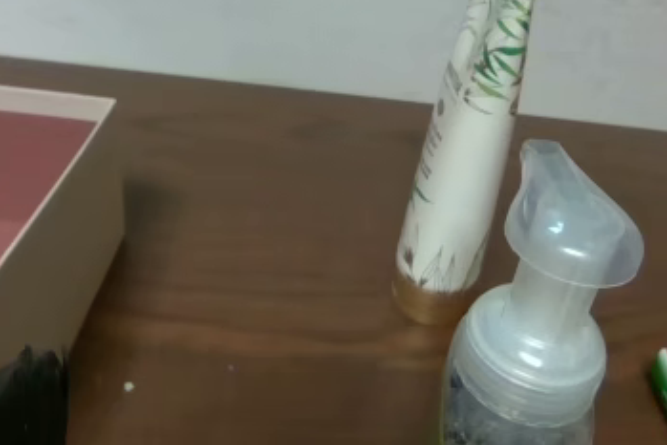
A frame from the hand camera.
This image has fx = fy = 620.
Would you say the bottle at (526, 352) is left or right of the gripper?
Right
Going 0.1 m along the direction the fingers point: short of the bottle at (526, 352) still?
No
